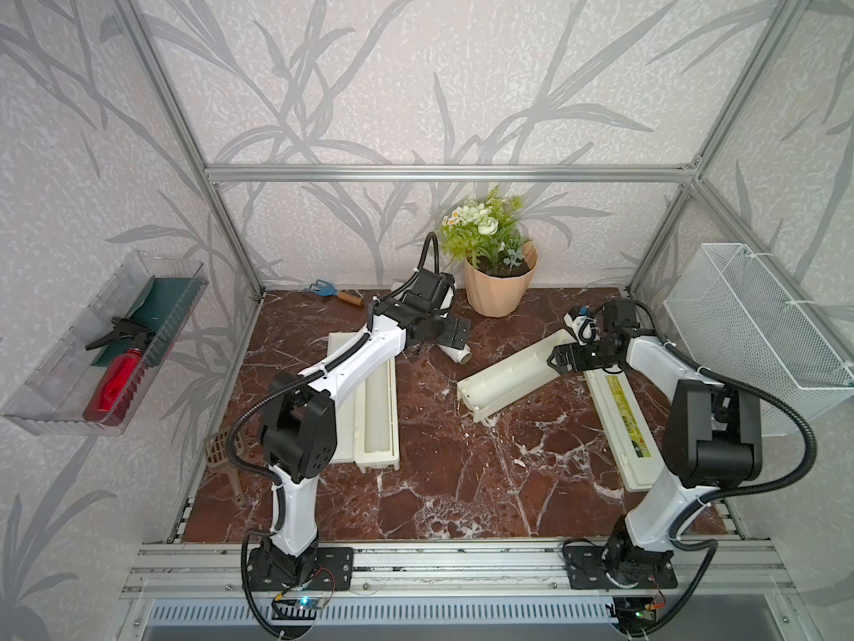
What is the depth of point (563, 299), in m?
1.209
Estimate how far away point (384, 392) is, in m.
0.920
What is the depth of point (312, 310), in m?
1.183
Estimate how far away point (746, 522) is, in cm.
84.6
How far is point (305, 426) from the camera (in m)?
0.495
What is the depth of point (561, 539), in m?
0.794
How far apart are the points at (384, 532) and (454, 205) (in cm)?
79.8
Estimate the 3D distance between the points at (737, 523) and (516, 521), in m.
0.486
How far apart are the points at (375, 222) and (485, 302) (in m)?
0.377
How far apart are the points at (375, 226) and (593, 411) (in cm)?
75.0
